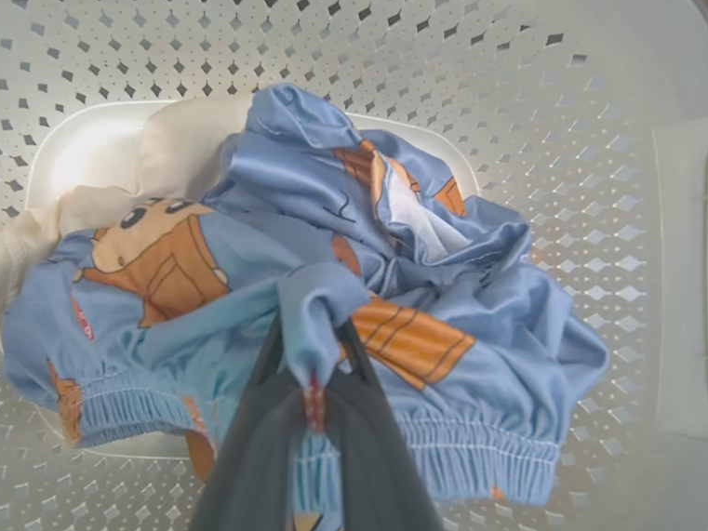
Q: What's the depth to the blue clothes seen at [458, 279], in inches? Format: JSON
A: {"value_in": 6.0}
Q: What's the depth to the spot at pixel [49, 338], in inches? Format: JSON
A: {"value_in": 5.2}
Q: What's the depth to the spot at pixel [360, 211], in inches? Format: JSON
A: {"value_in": 5.9}
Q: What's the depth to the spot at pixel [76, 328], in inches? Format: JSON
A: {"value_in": 5.2}
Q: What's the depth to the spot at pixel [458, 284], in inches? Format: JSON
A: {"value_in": 5.9}
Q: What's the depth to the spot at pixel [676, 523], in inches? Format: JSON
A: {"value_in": 5.9}
